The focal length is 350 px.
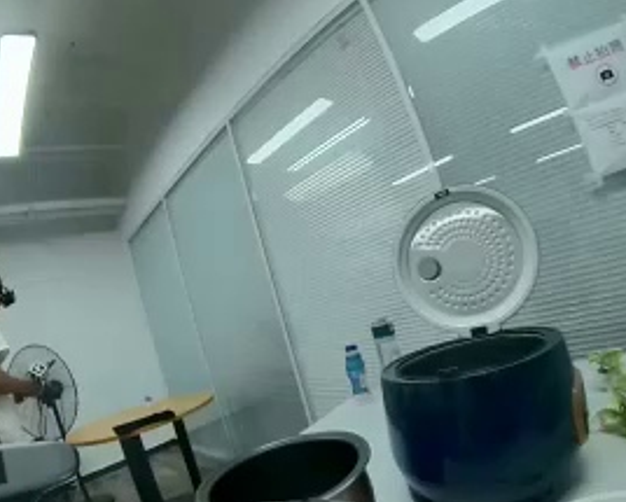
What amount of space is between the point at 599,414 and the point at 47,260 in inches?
165.12

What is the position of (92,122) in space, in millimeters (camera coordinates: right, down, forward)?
(-2149, -1356, 3181)

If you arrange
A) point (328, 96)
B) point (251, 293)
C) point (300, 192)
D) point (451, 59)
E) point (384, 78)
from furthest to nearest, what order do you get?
point (251, 293) > point (300, 192) > point (328, 96) > point (384, 78) > point (451, 59)

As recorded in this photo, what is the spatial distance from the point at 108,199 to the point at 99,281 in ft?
2.85

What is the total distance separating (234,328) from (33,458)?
231.5 centimetres

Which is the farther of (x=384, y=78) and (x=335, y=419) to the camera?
(x=384, y=78)

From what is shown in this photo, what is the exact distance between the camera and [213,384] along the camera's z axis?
2.68 m

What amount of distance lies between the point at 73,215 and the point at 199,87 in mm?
2079

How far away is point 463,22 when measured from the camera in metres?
1.23

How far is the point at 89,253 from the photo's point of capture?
134.59 inches

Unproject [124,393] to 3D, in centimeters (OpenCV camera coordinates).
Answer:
(-191.9, 137.6, 309.5)

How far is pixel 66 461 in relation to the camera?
141 millimetres

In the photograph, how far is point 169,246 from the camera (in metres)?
2.95

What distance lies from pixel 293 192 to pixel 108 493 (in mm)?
2890

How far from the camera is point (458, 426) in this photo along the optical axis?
1.179 ft

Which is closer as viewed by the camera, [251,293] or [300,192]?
[300,192]

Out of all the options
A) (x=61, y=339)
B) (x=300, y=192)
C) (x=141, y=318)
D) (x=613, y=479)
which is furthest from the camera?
(x=141, y=318)

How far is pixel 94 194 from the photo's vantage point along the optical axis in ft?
11.42

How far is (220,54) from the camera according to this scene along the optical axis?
2242 mm

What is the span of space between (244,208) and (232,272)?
437 millimetres

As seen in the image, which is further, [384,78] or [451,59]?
[384,78]

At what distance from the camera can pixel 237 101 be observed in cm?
215.4

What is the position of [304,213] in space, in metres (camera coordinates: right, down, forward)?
(-0.042, -0.195, 1.851)
